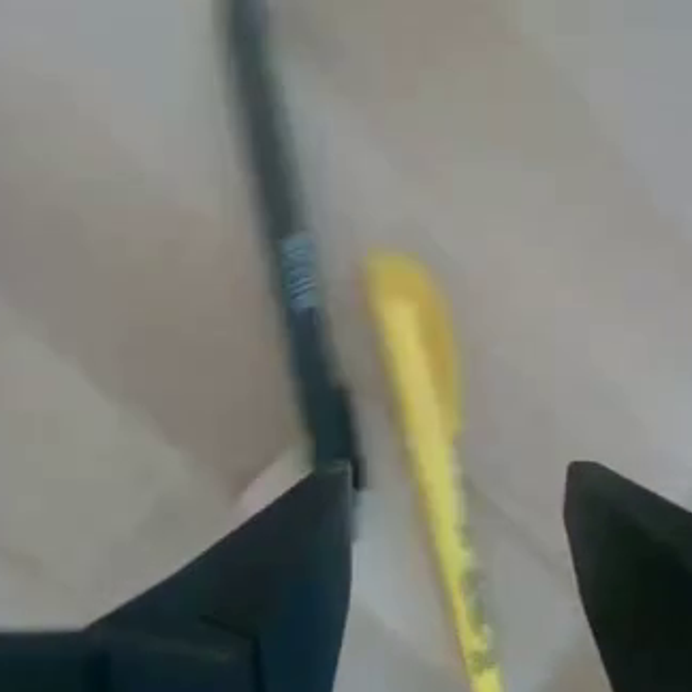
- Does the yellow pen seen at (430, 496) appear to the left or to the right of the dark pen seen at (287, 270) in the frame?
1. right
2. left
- 1.
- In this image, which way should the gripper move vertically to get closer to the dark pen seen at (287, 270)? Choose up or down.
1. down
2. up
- 2.
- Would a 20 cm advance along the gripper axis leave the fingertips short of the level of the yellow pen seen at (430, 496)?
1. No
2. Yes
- 1.
